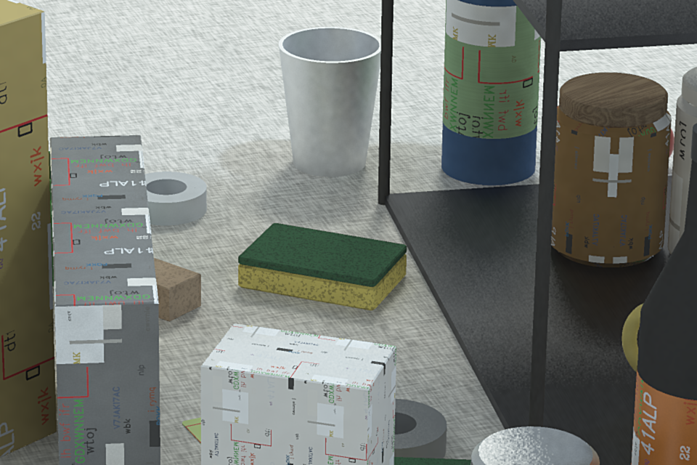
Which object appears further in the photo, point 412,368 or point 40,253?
point 412,368

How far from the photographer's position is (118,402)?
174.7 centimetres

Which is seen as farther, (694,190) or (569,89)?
(569,89)

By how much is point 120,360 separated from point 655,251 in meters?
0.60

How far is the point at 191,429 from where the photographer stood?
1974mm

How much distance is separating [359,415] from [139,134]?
819 mm

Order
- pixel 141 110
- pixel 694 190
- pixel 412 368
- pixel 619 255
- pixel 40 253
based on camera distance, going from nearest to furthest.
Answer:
1. pixel 694 190
2. pixel 40 253
3. pixel 412 368
4. pixel 619 255
5. pixel 141 110

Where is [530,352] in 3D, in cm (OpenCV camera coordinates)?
(12.7, 8.3, 207.3)

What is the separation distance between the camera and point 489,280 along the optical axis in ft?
7.16

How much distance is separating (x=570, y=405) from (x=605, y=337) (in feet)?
0.36

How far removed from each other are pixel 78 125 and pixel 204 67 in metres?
0.17

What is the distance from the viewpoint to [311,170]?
2.38 meters

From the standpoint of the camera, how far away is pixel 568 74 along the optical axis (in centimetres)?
260.0

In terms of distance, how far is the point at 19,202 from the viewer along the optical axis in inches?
74.05

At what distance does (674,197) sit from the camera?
219.7cm

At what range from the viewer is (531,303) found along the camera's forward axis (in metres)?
2.15

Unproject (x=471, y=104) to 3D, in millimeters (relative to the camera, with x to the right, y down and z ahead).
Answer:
(97, -100, 2344)
